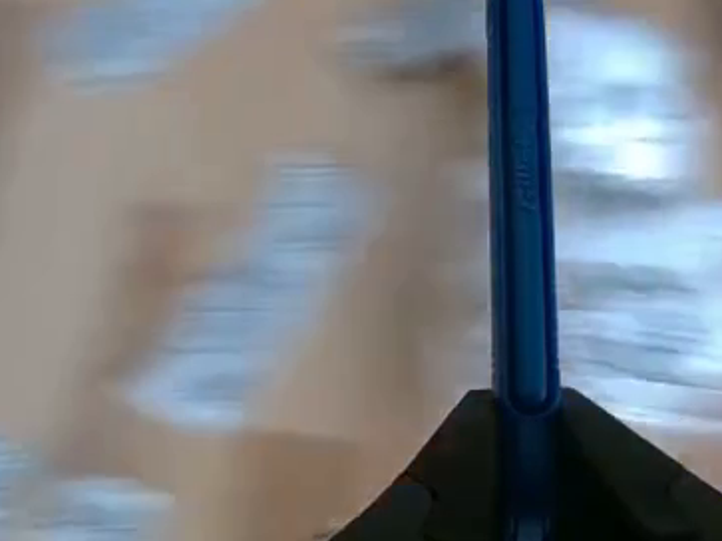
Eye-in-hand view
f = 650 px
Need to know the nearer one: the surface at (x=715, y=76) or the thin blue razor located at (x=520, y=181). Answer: thin blue razor located at (x=520, y=181)
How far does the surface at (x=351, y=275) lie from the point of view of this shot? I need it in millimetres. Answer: 207
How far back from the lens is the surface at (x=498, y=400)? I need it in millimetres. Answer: 91
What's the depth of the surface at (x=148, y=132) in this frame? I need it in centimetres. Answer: 21.4
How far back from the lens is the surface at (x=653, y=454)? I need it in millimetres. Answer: 73
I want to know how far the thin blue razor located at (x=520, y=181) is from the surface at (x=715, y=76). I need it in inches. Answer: 7.0
